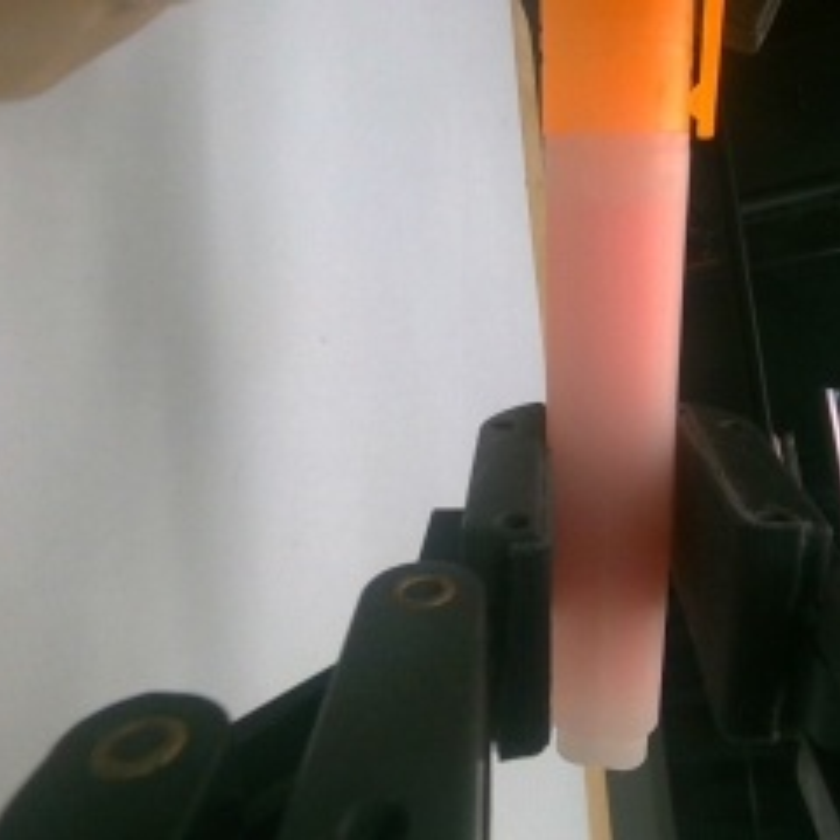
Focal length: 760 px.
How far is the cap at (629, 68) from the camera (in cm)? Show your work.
Actual size ≈ 1.7 cm
Opposite edges: (544, 68), (687, 68)
Size in the image = 687 − 544 = 143 px
Depth = focal length × actual size / size in the image = 760 × 1.7 / 143 = 9.0 cm
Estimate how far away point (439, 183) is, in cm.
36.3
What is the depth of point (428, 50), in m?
0.374
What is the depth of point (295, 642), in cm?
21.6
